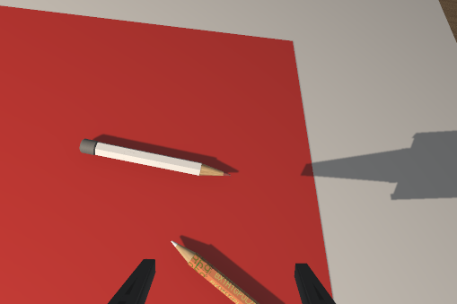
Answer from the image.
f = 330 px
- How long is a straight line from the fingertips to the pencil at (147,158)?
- It measures 4.4 inches.
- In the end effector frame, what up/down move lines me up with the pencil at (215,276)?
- Approximately 1.8 inches down.
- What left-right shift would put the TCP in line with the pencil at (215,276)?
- My estimate is 0.3 inches left.
